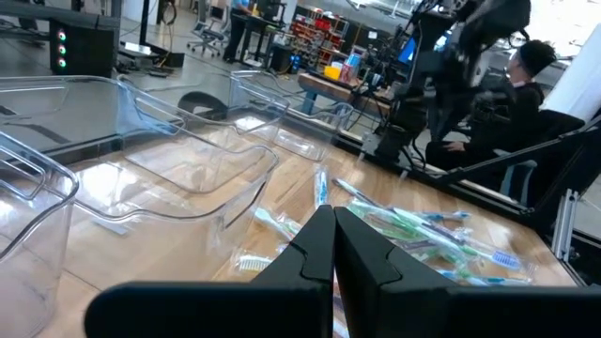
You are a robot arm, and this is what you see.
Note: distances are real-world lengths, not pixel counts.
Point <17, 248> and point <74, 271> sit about 47 millimeters from each other.
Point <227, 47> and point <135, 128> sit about 5474 millimeters from each other.
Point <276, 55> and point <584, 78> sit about 4287 millimeters from each other.
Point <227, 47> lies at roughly 5341 millimeters from the camera.
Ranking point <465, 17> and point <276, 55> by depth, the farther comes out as point <276, 55>.
